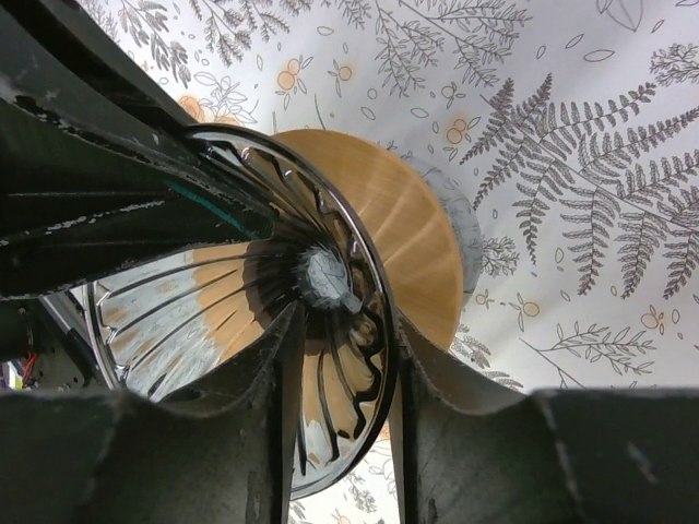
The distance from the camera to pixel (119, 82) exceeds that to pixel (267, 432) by 27 mm.
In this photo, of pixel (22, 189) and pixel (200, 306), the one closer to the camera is pixel (22, 189).
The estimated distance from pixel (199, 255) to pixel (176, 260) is 9 mm.
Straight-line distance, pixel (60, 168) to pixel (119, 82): 26 mm.
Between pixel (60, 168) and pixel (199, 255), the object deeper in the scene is pixel (199, 255).
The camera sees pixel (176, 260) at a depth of 176 mm.
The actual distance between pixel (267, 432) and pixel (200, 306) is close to 112 mm.
